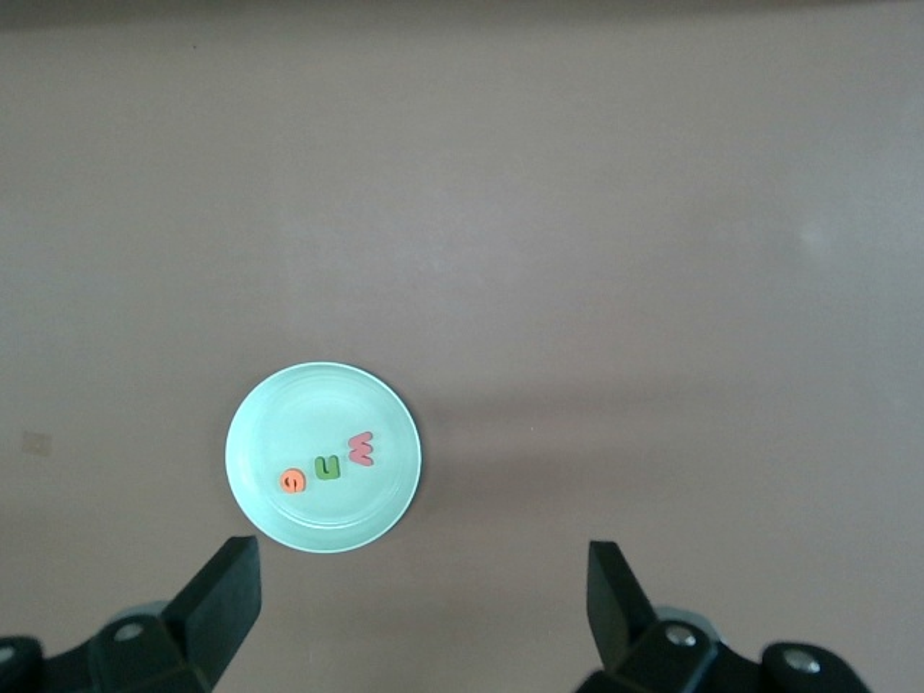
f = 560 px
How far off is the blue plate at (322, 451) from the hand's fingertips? 44.9 centimetres
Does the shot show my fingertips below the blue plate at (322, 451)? yes
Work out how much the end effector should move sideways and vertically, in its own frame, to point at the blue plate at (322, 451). left: 13.6 centimetres; down: 9.7 centimetres
